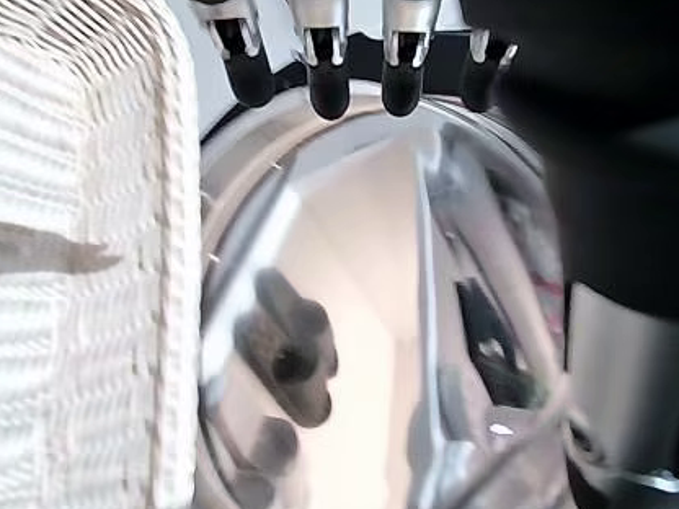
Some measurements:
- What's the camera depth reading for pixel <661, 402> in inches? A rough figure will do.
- 3 inches
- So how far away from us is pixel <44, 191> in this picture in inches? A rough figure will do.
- 11 inches
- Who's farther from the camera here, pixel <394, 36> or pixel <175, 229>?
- Pixel <175, 229>
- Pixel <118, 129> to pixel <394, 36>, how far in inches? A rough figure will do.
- 8 inches
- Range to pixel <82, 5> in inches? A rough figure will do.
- 11 inches
